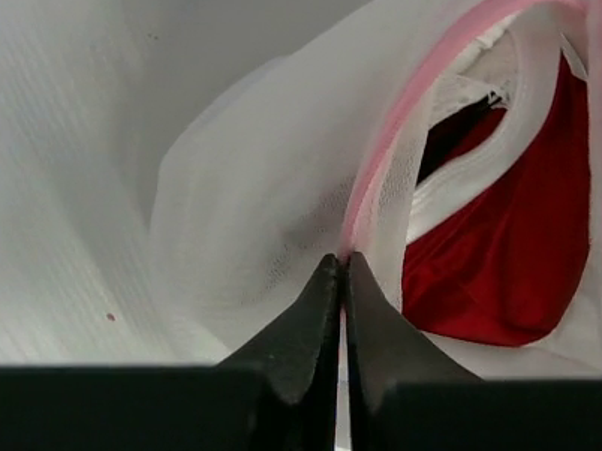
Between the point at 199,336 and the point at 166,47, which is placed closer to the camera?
the point at 166,47

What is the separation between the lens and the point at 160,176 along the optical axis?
0.709 ft

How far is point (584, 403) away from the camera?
0.032 meters

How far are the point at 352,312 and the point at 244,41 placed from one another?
139mm

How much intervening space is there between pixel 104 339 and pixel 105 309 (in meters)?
0.012

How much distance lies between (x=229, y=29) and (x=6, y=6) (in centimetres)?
7.1

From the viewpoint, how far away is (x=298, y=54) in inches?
7.56

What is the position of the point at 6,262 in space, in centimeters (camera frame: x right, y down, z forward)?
(-9.8, 1.2, 20.4)

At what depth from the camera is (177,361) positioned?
24.2 centimetres

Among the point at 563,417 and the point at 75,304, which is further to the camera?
the point at 75,304

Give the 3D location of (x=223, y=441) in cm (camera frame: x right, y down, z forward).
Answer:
(-0.4, 1.1, 3.2)

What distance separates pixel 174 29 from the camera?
20.3 centimetres

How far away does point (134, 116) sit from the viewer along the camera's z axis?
0.206 meters

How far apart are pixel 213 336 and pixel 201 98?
0.094m

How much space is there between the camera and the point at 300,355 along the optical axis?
0.086 metres

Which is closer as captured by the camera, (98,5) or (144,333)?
(98,5)

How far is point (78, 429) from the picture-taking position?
3.3cm
